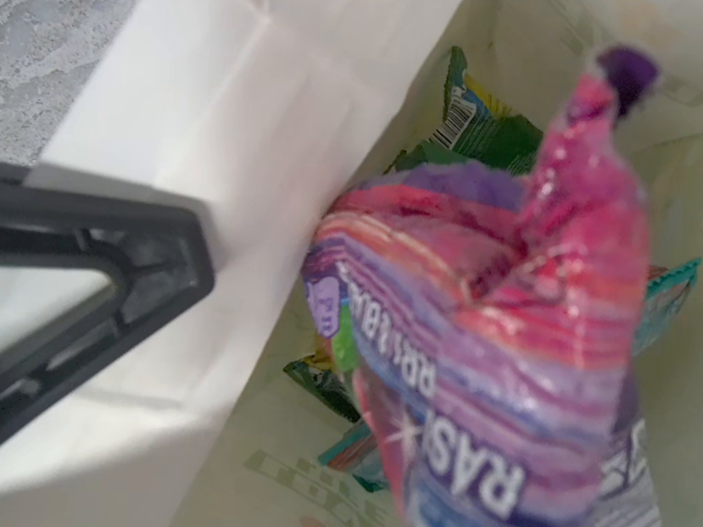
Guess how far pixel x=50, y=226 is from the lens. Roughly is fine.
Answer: 0.10 meters
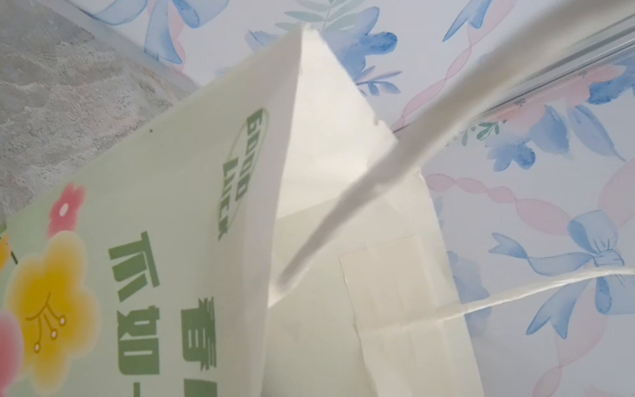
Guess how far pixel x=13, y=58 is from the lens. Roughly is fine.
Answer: 0.34 meters
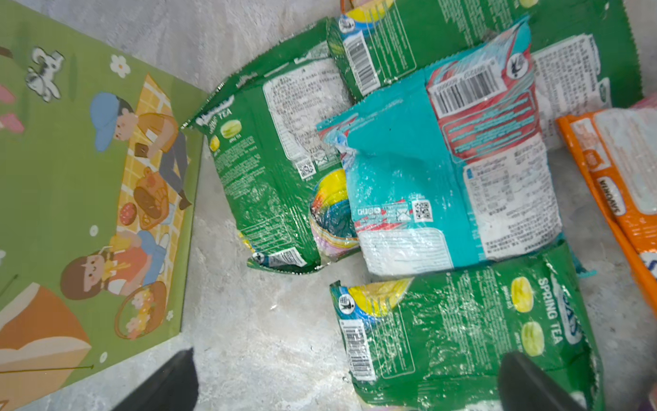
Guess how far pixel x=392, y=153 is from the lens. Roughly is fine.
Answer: 0.19 meters
